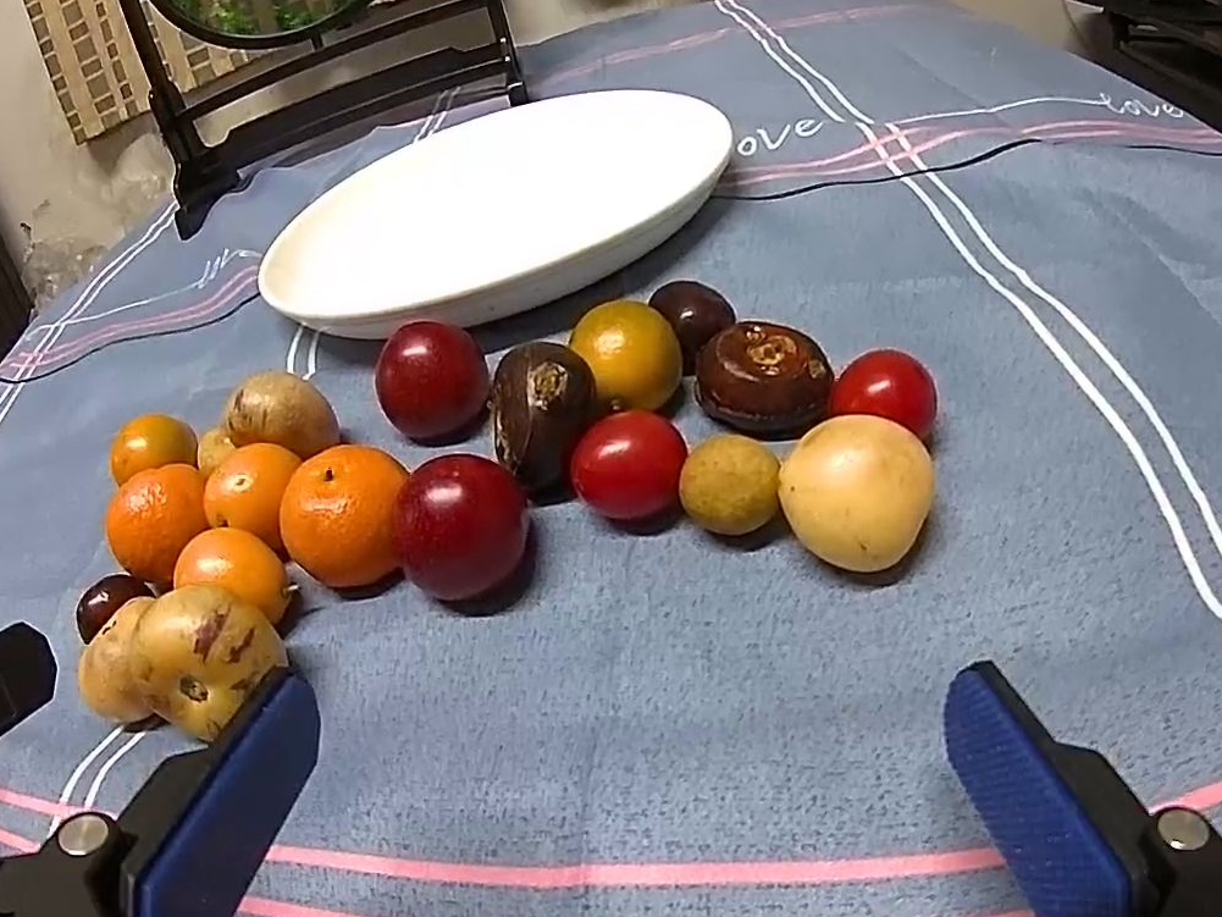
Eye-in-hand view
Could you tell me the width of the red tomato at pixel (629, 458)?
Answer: Best guess: 2.9 centimeters.
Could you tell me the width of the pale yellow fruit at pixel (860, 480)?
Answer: Best guess: 3.6 centimeters.
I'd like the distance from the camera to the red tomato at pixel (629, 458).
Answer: That's 19.9 centimeters.
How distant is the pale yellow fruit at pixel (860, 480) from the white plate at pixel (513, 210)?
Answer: Looks like 29.3 centimeters.
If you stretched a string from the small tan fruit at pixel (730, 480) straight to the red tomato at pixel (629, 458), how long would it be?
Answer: Roughly 2.9 centimeters.
